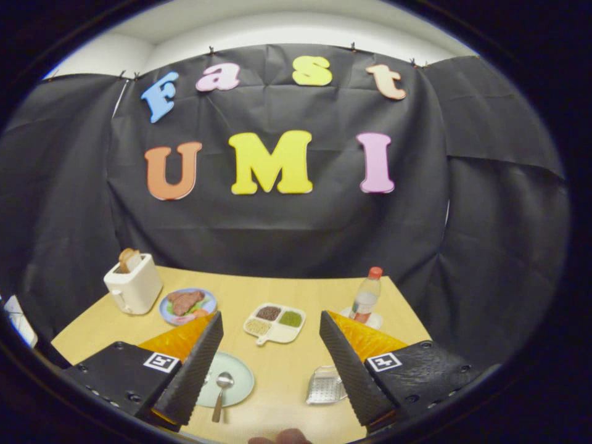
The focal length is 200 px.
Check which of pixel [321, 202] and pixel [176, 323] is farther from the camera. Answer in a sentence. Pixel [321, 202] is more distant.
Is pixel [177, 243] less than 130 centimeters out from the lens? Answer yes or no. yes
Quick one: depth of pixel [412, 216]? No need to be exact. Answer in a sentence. I'd say 80 centimeters.
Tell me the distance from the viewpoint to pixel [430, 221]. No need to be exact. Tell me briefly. About 81 centimeters from the camera.
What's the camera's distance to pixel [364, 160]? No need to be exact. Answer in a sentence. I'd say 75 centimeters.
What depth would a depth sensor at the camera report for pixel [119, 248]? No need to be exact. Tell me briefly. Somewhere near 77 centimeters.
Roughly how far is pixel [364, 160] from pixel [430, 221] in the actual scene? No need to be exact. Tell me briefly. Just about 47 centimeters.
